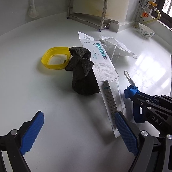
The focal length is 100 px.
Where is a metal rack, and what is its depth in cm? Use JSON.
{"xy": [88, 13], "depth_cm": 37.4}
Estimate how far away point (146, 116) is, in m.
0.12
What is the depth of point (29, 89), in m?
0.20
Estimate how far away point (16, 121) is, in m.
0.16
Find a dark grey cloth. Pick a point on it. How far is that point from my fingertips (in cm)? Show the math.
Where the fingertips would meet: pixel (79, 111), depth: about 13.1 cm
Dark grey cloth: pixel (82, 72), depth: about 17.9 cm
Forward = object depth - fingertip depth = 17.9 - 13.1 = 4.8 cm
Right of the fingertips: about 0.5 cm
Down from the fingertips: about -5.8 cm
Straight-line distance = sqrt(forward^2 + right^2 + down^2) = sqrt(4.8^2 + 0.5^2 + (-5.8)^2) = 7.5 cm
